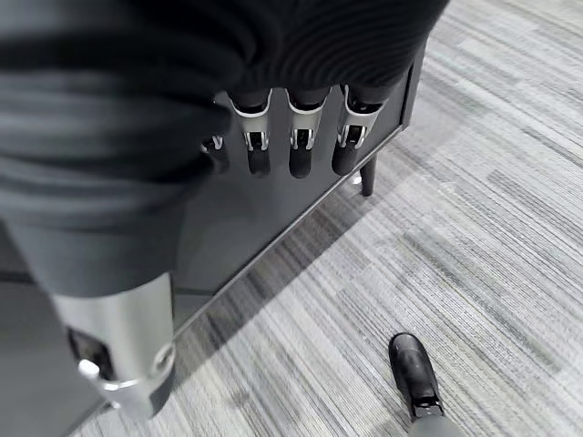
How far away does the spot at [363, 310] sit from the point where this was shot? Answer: Its depth is about 0.604 meters.
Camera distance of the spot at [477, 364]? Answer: I'd say 0.522 meters.
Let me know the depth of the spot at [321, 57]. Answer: The depth is 0.073 meters.
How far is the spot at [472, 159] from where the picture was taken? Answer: 0.649 meters or so.
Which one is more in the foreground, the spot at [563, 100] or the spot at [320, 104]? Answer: The spot at [320, 104] is closer.
